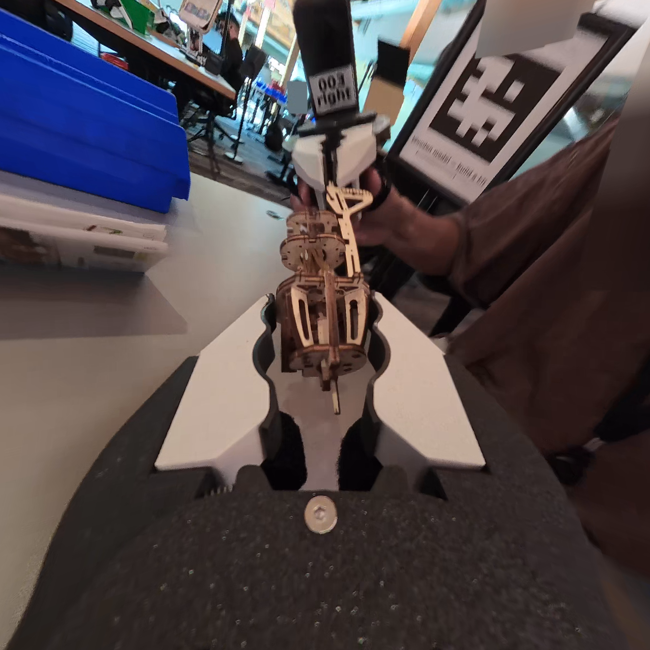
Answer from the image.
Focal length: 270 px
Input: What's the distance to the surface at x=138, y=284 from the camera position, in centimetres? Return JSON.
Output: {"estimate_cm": 23.5}
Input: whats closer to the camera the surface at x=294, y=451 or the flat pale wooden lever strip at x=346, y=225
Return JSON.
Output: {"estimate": "flat pale wooden lever strip at x=346, y=225"}
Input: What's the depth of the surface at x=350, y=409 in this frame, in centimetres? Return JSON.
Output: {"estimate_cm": 23.5}
